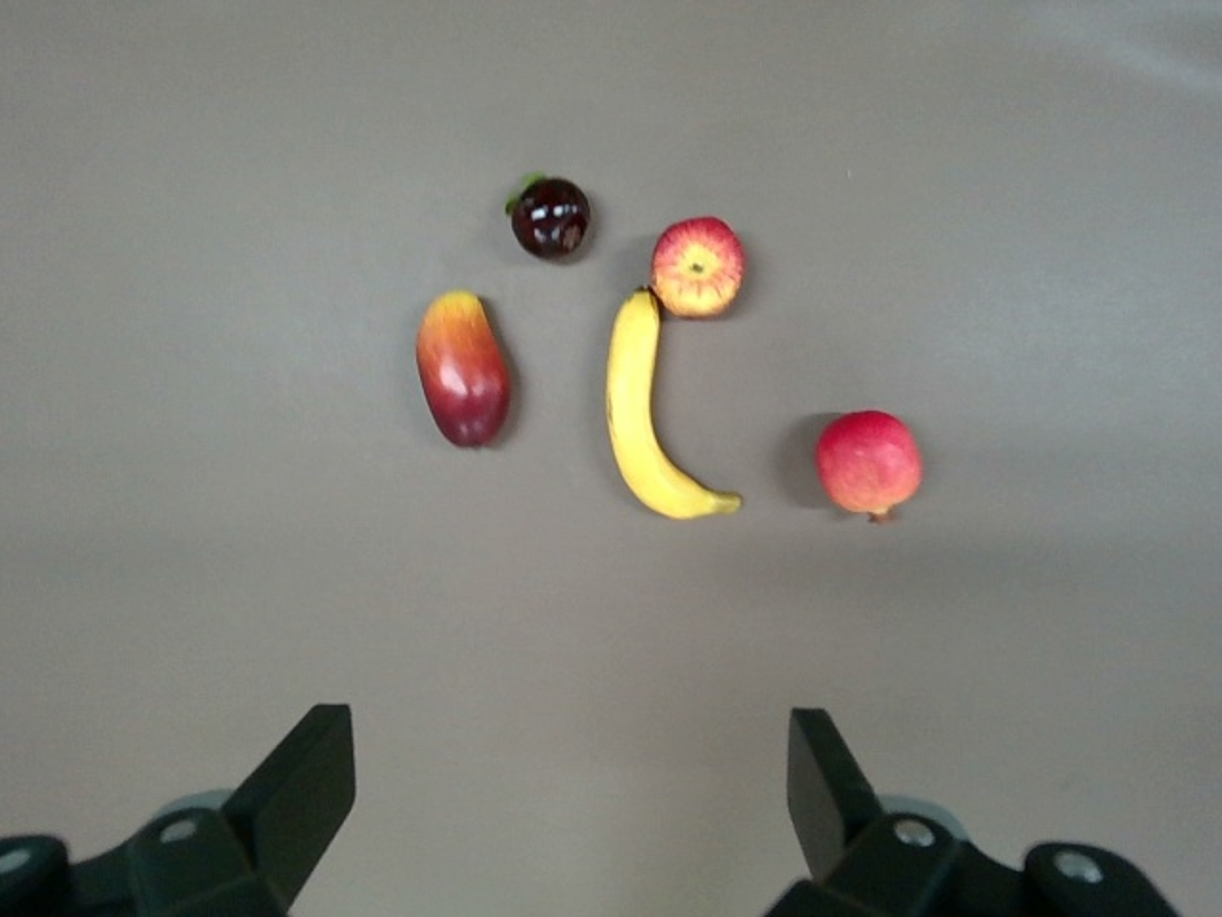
1. Turn the image a quarter turn anticlockwise: which of the banana or the apple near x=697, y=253 is then nearer the left-hand edge?
The apple.
2. If you scatter-plot the objects' pixel coordinates on matplotlib's default y-up axes without inverting them, which of the banana or the apple is plotted lower?
The apple.
